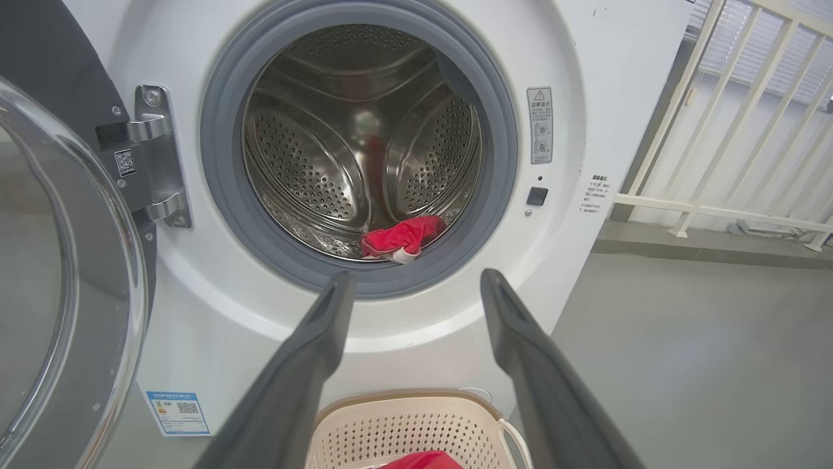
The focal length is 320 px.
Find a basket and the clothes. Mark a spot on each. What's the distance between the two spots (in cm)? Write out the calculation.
Basket: pixel (403, 397), depth ≈ 50.1 cm
Clothes: pixel (403, 236), depth ≈ 46.0 cm
Offset across the image ≈ 25.2 cm
Depth offset = 50.1 - 46.0 = 4.1 cm
Straight-line distance = sqrt(offset across the image^2 + depth offset^2) = sqrt(25.2^2 + 4.1^2) = 25.5 cm
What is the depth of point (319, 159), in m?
0.687
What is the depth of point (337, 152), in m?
0.684
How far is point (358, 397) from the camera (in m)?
0.480
